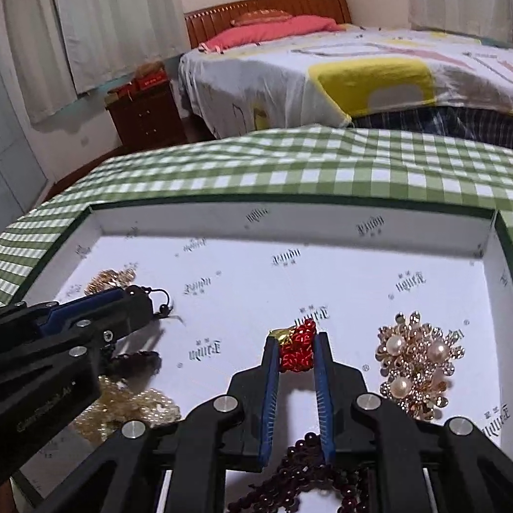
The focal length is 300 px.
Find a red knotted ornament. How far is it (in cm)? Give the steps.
Location: (298, 345)
Opposite edges: (293, 327), (302, 371)
Size in the image = sqrt((302 - 293)**2 + (371 - 327)**2) = 45 px
Actual size ~ 2.0 cm
Distance = focal length * actual size / size in the image = 300 * 2.0 / 45 = 13.3 cm
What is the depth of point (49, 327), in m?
0.109
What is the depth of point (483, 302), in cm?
14.3
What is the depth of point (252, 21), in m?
1.503
